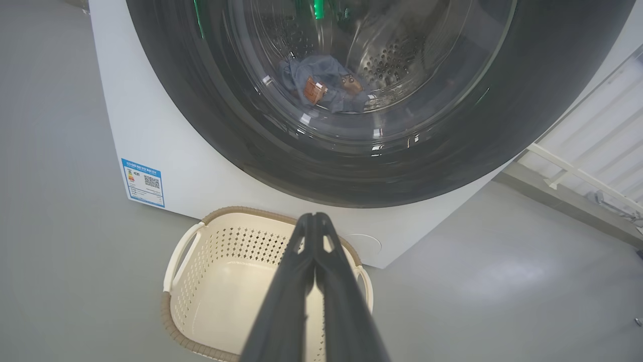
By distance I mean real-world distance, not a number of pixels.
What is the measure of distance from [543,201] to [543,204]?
0.022 meters

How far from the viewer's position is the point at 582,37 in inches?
8.35

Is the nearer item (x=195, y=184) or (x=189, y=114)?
(x=189, y=114)

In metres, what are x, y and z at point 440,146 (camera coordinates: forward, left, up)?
(0.309, -0.149, 0.037)

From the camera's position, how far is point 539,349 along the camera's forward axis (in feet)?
2.005

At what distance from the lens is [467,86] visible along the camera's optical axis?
277mm

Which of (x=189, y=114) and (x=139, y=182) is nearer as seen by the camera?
(x=189, y=114)

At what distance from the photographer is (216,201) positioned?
1.421 feet

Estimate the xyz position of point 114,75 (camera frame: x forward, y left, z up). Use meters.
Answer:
(0.289, 0.251, 0.122)

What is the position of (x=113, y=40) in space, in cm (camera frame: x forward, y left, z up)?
(26.3, 23.3, 15.0)

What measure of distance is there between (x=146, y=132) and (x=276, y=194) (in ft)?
0.682

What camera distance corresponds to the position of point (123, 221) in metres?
0.425

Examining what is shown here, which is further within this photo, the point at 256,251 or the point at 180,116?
the point at 256,251

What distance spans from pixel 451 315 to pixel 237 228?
1.769ft

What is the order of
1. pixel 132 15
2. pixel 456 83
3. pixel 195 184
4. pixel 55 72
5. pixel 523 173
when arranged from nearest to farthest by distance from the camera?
pixel 132 15
pixel 456 83
pixel 195 184
pixel 55 72
pixel 523 173

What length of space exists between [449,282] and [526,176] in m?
0.897

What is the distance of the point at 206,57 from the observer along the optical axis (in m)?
0.245

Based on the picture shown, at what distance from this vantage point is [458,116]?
0.944 ft

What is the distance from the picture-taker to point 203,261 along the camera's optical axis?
1.375ft

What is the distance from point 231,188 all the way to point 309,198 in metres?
0.141

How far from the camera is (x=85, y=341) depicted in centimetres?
29.9

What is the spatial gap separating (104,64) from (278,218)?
0.311 m

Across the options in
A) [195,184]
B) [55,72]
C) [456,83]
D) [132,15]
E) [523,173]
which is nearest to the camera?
[132,15]
